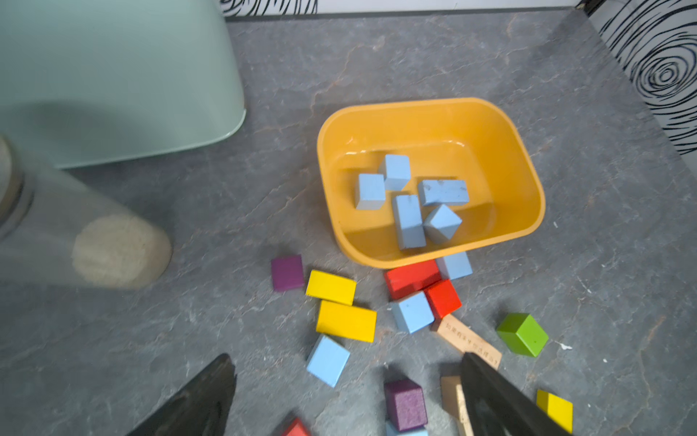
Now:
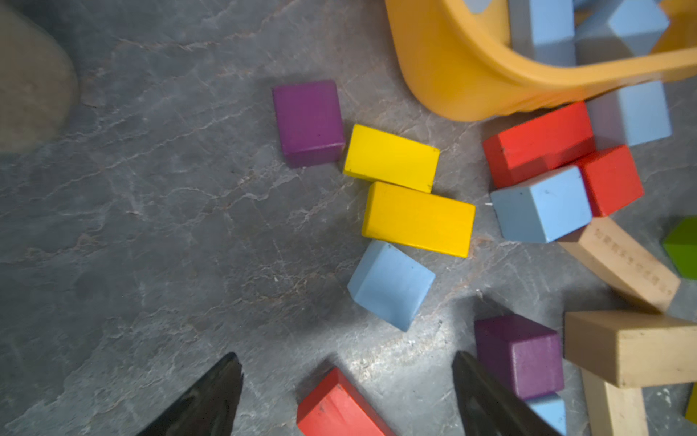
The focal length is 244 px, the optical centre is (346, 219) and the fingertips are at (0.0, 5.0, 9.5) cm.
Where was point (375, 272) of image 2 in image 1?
[317, 353]
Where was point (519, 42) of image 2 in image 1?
[396, 226]
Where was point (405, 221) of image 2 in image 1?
[338, 322]
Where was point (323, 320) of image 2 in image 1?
[291, 384]
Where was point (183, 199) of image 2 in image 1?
[217, 312]
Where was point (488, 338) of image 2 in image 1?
[388, 394]
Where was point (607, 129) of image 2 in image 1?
[443, 270]
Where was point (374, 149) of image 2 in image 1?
[321, 282]
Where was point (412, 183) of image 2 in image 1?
[342, 299]
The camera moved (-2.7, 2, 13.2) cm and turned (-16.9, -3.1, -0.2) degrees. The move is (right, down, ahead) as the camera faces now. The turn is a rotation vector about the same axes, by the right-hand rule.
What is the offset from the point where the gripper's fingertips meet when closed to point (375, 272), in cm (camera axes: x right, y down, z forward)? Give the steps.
Match in image 1: (317, 353)
Lens distortion: small
Without the rotation = (317, 353) rotated by (16.9, 3.1, 0.2) degrees = (332, 270)
Shift in x = 332 - 375 = -43 px
Pixels from centre = 332 - 346 = -14 px
Depth = (focal length · move right - pixels from centre · move ahead) / shift = (244 · (-2.7) - (-14) · 13.2) / (-43) = (-658.8 - (-184.8)) / (-43) = -474 / (-43) = 11.0 cm
Right of the camera ≈ 1.3 cm
Down from the camera ≈ 2.2 cm
From the fingertips = (right, down, depth) - fingertips = (1.3, 2.2, 11.0) - (0.0, 5.0, 9.5) = (1.3, -2.8, 1.5) cm
If I closed now, would that point be between the fingertips? no
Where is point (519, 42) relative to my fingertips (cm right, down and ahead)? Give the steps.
Match in image 1: (396, 226)
Lens distortion: small, but non-square pixels can throw off triangulation
Depth ≈ 14.6 cm
Right of the camera ≈ 10.4 cm
Down from the camera ≈ -10.0 cm
From the fingertips = (right, down, depth) - fingertips = (10.4, -10.0, 14.6) - (0.0, 5.0, 9.5) = (10.4, -15.0, 5.1) cm
If I closed now, would that point be between the fingertips? no
